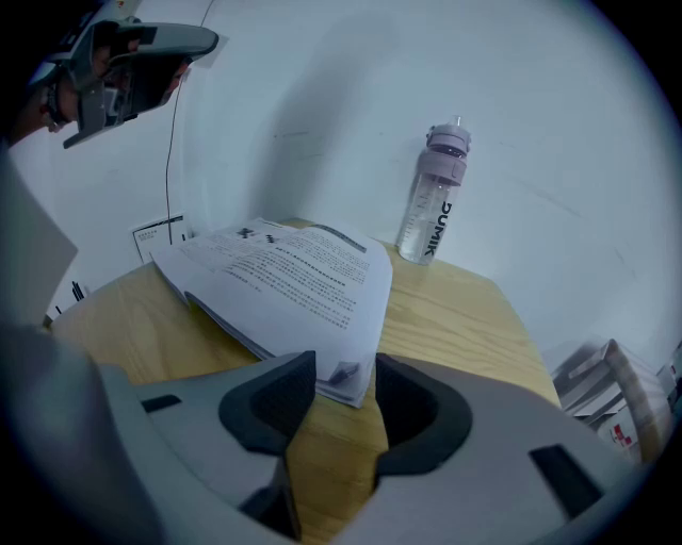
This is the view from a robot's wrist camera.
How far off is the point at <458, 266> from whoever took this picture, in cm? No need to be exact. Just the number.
35
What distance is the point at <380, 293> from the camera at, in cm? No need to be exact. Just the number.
20
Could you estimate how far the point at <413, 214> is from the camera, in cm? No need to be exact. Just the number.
31
